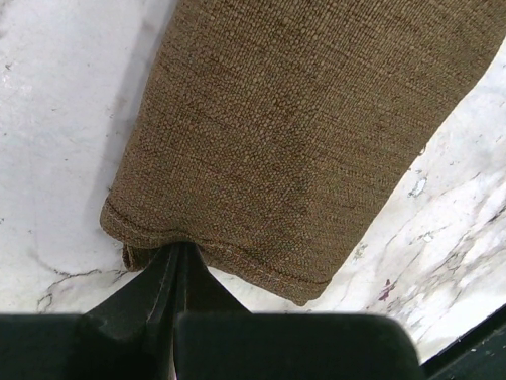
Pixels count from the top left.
Give the horizontal offset in the image from the fingertips to the brown napkin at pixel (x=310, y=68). Roughly is fine.
Answer:
right 36 millimetres
Estimate the distance between the camera and the brown napkin. Roughly is fine.
Answer:
103 millimetres
